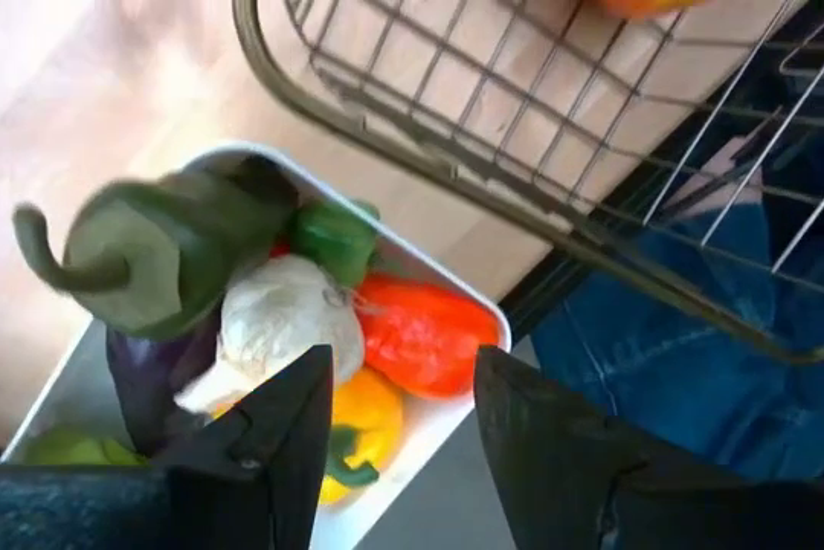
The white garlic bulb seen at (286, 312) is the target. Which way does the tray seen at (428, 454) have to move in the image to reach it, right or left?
Left
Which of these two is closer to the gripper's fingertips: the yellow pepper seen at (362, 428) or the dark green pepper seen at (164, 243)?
The dark green pepper
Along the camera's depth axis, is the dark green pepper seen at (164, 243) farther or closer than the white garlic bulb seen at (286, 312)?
Closer
